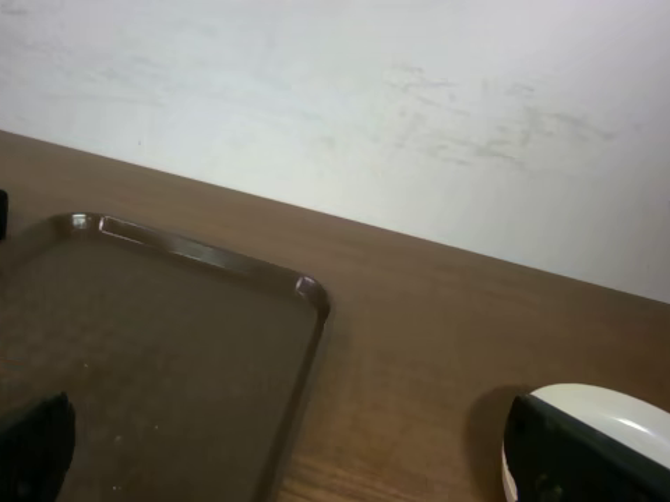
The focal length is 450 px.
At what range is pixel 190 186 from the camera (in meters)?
0.617

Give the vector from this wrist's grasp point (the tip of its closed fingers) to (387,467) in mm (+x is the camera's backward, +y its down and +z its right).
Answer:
(-206, 107, 44)

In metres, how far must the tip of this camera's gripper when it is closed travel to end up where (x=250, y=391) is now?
0.244

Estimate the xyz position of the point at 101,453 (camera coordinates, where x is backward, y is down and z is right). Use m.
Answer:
(-0.251, 0.119, -0.137)

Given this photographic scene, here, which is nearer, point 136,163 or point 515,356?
point 515,356

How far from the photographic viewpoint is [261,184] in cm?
63.6

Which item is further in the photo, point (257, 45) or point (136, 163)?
point (136, 163)

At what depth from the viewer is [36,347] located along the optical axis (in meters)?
0.304

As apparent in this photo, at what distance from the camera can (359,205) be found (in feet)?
2.079

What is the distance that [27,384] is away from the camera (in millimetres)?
276

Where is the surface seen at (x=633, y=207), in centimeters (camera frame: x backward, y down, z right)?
(-59.2, -5.4, 36.3)

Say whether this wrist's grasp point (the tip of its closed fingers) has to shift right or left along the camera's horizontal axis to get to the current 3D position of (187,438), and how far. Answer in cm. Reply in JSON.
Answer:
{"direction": "left", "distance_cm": 8.2}

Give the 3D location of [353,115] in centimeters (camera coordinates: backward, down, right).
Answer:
(-58.1, -17.3, 2.3)

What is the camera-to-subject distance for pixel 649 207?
590 mm

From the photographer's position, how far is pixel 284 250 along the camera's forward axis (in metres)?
0.523

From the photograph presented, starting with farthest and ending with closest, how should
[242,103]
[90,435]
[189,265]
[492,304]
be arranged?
[242,103] → [492,304] → [189,265] → [90,435]

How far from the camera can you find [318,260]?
0.523 m

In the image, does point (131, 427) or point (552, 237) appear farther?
point (552, 237)

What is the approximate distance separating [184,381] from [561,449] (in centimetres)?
28.2

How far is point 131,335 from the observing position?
0.340m

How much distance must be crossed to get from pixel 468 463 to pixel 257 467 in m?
0.147

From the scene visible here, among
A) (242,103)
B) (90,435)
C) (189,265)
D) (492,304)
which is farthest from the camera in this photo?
(242,103)

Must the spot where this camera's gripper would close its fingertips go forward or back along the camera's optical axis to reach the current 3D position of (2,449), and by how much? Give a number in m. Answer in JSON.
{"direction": "back", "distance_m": 0.027}

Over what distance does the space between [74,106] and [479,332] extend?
0.611m

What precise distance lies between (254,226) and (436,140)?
0.827ft

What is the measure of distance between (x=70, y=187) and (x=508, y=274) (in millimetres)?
568

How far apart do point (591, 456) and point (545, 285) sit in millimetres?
574
